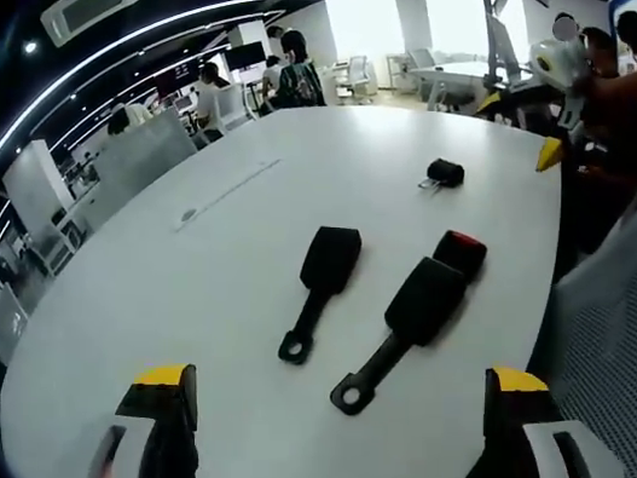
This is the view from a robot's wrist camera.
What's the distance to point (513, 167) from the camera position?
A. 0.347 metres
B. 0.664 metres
A.
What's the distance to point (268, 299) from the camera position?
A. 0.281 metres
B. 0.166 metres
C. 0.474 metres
A.
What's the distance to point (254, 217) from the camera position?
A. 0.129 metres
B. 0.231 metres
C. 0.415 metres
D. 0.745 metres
C.
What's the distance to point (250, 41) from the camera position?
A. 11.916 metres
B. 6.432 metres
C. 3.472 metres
C.
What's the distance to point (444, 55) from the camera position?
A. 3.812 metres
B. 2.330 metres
B.
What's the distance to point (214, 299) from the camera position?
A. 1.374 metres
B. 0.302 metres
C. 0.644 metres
B.
